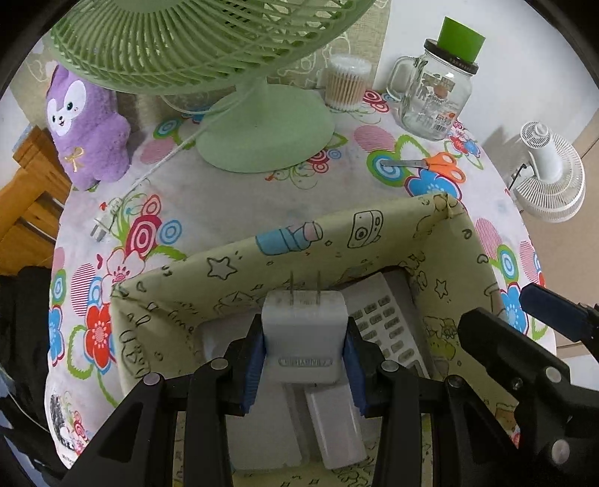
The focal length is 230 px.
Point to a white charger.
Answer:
[302,330]

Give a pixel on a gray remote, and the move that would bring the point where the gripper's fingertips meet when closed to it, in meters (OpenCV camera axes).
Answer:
(386,322), offset (0.059, 0.008, 0.019)

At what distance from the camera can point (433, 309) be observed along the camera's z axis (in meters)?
0.14

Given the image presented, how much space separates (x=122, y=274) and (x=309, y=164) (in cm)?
23.1

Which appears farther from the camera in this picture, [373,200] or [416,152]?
[416,152]

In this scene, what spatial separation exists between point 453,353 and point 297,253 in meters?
0.12

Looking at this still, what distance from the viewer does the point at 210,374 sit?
0.07 metres

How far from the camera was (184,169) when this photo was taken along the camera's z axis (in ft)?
0.75

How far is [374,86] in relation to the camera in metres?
0.30

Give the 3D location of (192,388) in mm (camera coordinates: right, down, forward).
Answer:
(-36, 42, 61)

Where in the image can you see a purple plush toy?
[90, 127]

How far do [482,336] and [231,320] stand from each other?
0.16 m

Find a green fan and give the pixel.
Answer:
(225, 56)

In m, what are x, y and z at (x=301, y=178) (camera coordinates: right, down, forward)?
(0.000, -0.084, 0.223)

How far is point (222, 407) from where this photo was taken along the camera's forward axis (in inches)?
2.42

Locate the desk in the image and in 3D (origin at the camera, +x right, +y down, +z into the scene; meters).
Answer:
[232, 202], at (-0.067, -0.057, 0.212)

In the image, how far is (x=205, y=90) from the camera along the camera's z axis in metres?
0.12

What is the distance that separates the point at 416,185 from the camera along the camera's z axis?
0.744 feet

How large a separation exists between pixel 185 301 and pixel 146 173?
0.23 metres

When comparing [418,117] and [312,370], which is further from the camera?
[418,117]

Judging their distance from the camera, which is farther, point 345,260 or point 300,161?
point 300,161

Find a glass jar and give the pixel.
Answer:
(434, 97)

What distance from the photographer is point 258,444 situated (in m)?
0.11
